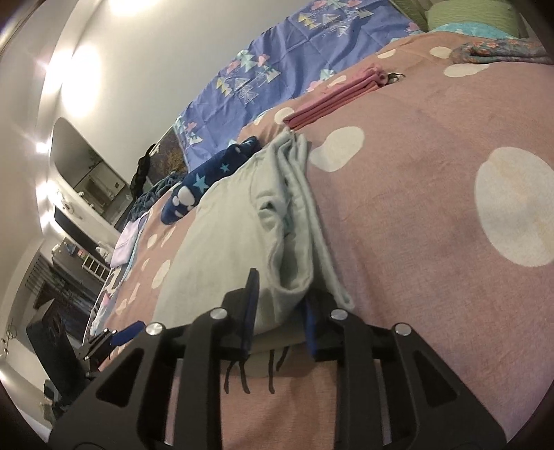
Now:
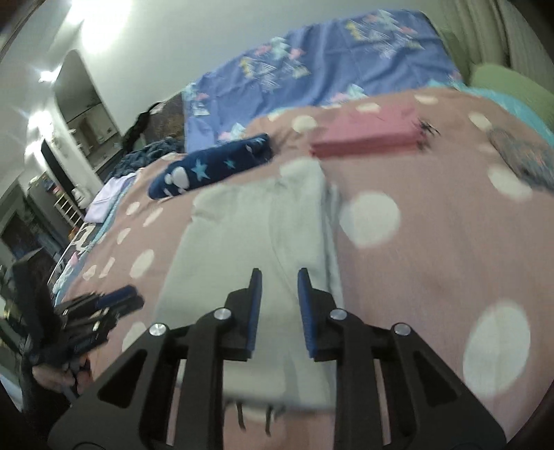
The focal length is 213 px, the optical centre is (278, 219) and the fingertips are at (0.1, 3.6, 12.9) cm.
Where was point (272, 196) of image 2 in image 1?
[252, 171]
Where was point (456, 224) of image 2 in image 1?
[419, 116]
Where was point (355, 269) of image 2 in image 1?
[330, 188]
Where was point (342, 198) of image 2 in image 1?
[312, 145]
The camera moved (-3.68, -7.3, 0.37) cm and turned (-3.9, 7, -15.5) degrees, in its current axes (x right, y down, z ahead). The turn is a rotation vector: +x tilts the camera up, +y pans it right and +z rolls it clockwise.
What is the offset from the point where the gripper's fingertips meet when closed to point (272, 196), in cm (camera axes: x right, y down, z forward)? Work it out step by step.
In image 1: (252, 171)
Lens distortion: small
With the camera's turn undone = (252, 171) rotated by (3.9, -7, 15.5) degrees = (241, 146)
Shift in y = 146 - 196 = -50 px
Pixels from centre = 146 - 219 = -73 px
Depth = (focal length * move down - pixels from centre * move ahead) / shift = (213 * (-7.3) - (-73) * 0.37) / (-50) = (-1554.9 - (-27.01)) / (-50) = -1527.89 / (-50) = 30.6 cm
Right of the camera = (x - centre x) * depth / focal length = (272 - 278) * 30.6 / 213 = -0.9 cm
Down from the camera = (y - centre y) * depth / focal length = (196 - 219) * 30.6 / 213 = -3.3 cm
Offset = (right, down, depth) - fingertips = (-0.9, -3.3, 30.6) - (0.1, 3.6, 12.9) = (-1.0, -6.9, 17.7) cm
Is that point where the fingertips would close? no
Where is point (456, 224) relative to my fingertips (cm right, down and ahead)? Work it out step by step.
In image 1: (419, 116)
Lens distortion: too large to triangulate
Depth ~ 14.9 cm
Right of the camera ~ 16.9 cm
Down from the camera ~ 0.5 cm
Offset = (right, down, depth) - fingertips = (16.9, 0.5, 14.9) - (0.1, 3.6, 12.9) = (16.8, -3.1, 2.0) cm
Is that point where the fingertips would close? no
